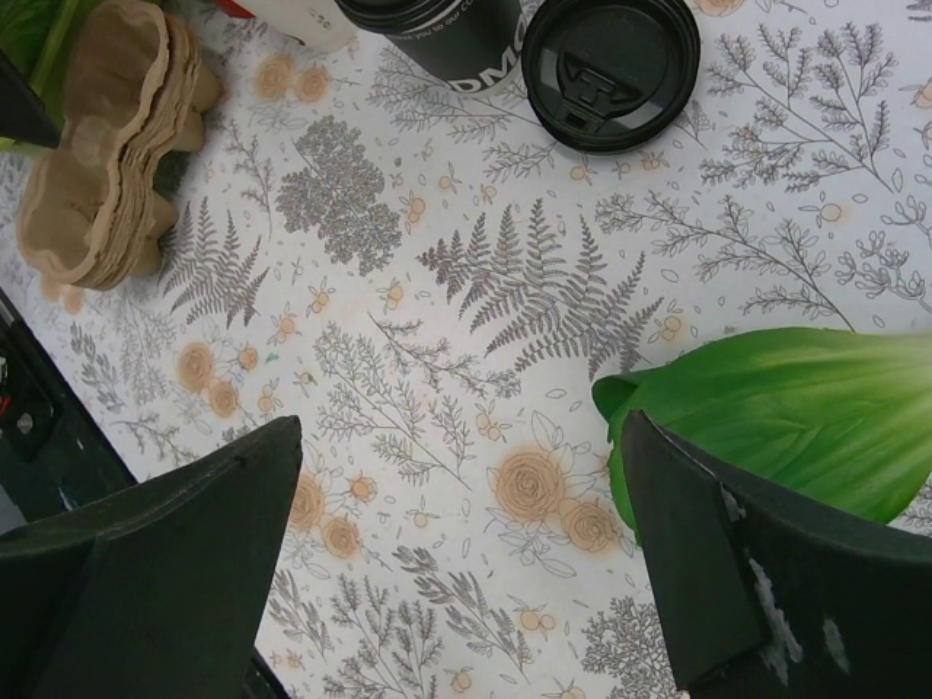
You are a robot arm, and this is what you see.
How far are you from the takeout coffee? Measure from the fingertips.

23.0 centimetres, roughly.

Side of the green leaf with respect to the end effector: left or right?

The answer is right.

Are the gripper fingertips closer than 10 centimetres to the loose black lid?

No.

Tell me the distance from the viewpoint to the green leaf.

Somewhere near 23.2 centimetres.

